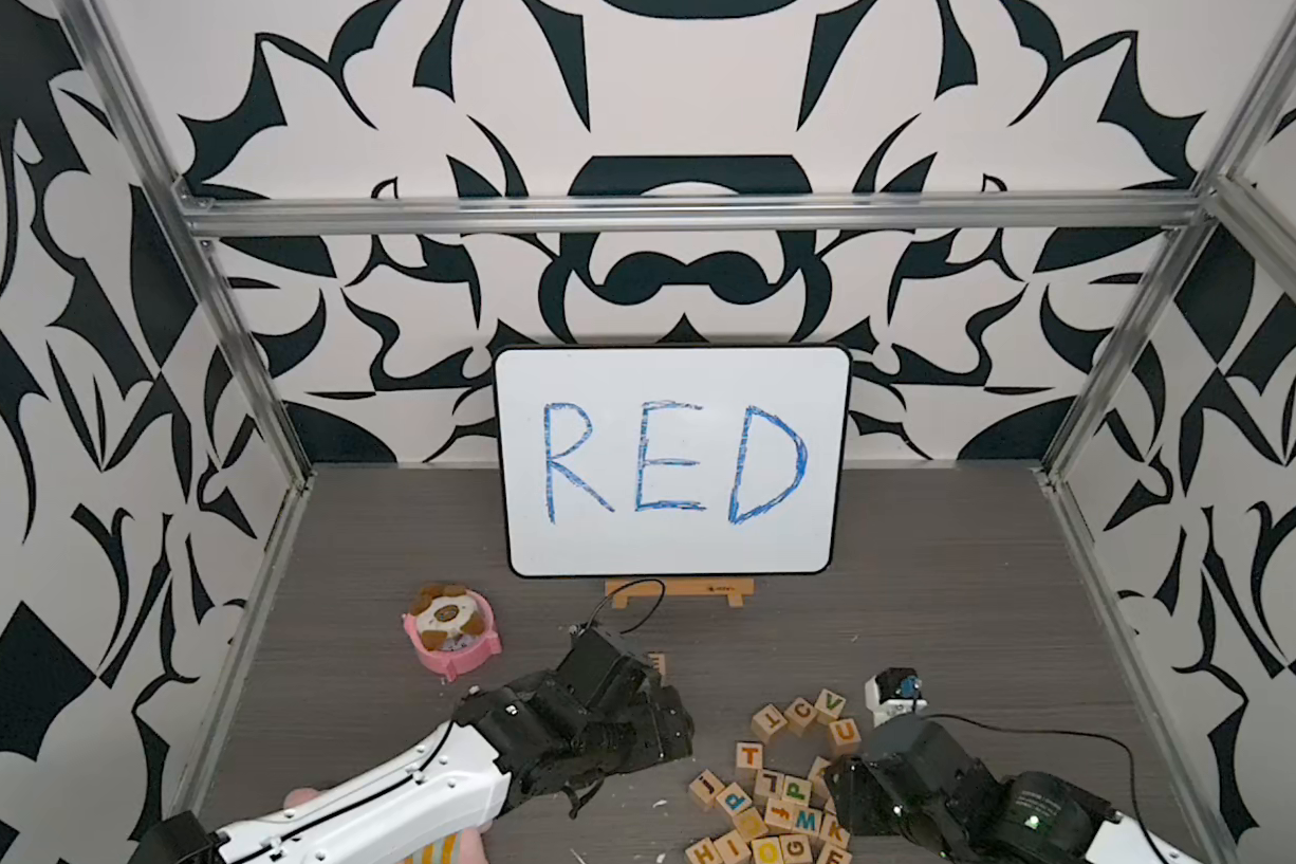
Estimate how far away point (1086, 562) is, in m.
1.183
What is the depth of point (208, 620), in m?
1.031
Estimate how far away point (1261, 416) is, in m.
0.878
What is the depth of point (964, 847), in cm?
58.1
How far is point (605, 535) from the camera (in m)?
1.005
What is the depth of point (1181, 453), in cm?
100.7
